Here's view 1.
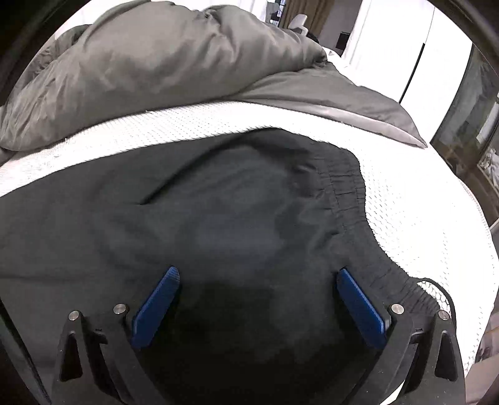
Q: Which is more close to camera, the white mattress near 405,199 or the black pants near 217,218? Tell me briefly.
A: Looks like the black pants.
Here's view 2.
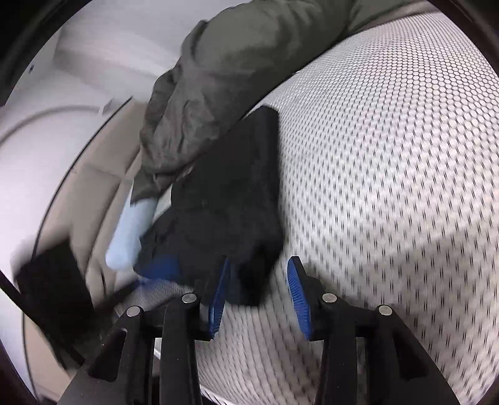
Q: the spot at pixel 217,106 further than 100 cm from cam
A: no
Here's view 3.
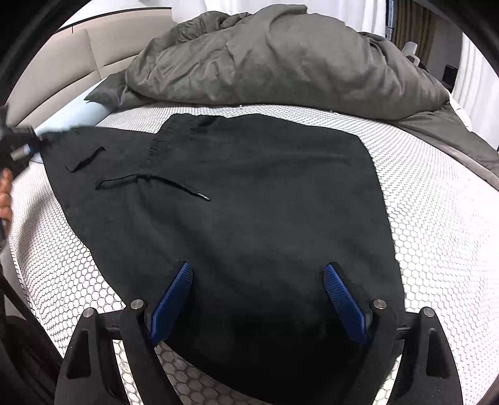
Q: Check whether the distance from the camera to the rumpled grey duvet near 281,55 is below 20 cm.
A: no
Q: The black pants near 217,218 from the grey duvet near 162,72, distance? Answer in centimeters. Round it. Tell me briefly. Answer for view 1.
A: Somewhere around 32 cm.
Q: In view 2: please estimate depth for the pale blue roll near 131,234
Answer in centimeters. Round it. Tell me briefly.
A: Roughly 71 cm from the viewpoint.
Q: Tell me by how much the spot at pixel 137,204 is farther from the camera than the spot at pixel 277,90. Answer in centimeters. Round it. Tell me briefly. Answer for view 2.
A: 43 cm, approximately.
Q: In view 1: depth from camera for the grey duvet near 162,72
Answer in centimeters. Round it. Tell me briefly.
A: Approximately 25 cm.
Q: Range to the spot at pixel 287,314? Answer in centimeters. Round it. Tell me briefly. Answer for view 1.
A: Around 11 cm.
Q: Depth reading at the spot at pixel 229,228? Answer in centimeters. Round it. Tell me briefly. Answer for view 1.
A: I'd estimate 14 cm.
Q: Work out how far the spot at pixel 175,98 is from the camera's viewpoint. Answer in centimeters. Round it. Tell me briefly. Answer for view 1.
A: Around 31 cm.
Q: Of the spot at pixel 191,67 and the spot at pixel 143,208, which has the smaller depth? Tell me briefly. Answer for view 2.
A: The closer one is the spot at pixel 191,67.
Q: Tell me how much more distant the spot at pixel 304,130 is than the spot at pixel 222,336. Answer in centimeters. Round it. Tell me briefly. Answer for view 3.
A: Estimated 13 cm.
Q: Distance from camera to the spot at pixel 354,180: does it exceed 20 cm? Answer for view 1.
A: no
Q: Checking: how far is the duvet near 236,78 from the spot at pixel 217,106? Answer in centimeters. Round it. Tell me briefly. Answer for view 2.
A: It comes to 10 cm.
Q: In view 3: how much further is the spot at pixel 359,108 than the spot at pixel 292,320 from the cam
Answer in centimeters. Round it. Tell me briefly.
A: Around 24 cm, I think.
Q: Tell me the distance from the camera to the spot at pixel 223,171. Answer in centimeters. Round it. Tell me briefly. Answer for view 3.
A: Approximately 18 cm.
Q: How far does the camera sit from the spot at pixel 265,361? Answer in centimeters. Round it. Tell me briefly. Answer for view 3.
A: Its depth is about 9 cm.
